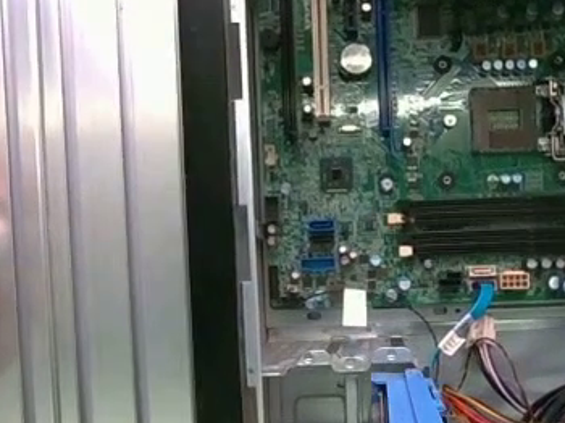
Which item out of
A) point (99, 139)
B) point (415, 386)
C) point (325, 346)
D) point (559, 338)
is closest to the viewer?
point (415, 386)

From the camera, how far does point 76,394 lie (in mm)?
448

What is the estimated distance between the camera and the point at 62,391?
45.0cm

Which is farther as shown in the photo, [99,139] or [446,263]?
[99,139]

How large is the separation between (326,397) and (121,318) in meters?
0.150

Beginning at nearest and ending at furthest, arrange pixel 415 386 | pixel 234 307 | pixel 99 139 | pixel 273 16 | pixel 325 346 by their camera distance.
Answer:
pixel 415 386
pixel 234 307
pixel 325 346
pixel 273 16
pixel 99 139

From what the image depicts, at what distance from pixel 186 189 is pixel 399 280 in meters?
0.181

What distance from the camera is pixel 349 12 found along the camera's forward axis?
418 mm

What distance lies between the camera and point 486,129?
40.3 cm

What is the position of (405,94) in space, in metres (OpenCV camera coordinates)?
(0.080, -0.075, 0.415)

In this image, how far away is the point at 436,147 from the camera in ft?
1.341

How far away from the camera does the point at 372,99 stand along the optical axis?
0.418 meters

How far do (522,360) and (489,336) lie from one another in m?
0.032

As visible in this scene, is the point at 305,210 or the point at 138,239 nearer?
the point at 305,210

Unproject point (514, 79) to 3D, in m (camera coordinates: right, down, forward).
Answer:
(0.148, -0.085, 0.405)

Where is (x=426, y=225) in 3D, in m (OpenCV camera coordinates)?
(0.092, 0.009, 0.401)

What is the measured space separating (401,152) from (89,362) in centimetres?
25.4

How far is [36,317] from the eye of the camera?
45.7 cm

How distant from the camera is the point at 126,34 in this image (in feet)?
1.525

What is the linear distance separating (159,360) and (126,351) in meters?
0.023

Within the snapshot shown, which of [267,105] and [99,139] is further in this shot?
[99,139]

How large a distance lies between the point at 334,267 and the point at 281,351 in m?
0.090

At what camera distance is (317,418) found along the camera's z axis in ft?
1.371
